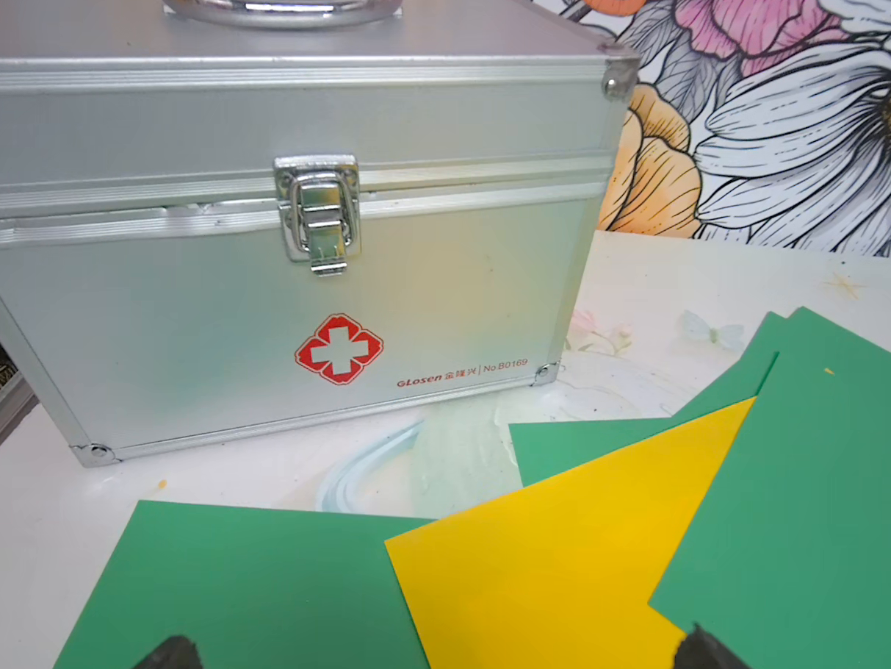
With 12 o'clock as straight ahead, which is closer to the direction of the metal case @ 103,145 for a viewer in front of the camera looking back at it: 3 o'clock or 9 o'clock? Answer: 3 o'clock
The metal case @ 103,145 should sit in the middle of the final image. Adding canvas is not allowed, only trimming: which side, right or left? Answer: right
